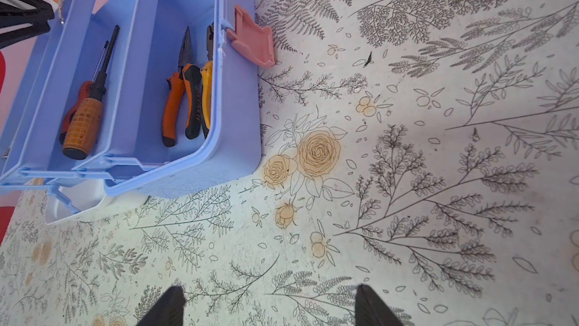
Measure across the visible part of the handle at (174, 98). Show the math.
True size ≈ 9.4 cm
Opposite edges: (169, 146), (177, 72)
Size in pixels = sqrt((177 - 169)^2 + (146 - 72)^2) = 74 px
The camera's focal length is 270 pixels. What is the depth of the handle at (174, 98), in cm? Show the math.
Distance = focal length * true size / size in pixels = 270 * 9.4 / 74 = 34.3 cm
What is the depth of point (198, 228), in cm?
27.7
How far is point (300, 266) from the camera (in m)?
0.206
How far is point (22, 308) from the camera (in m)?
0.439
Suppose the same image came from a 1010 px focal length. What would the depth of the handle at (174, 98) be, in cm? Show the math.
Distance = focal length * true size / size in pixels = 1010 * 9.4 / 74 = 128.3 cm
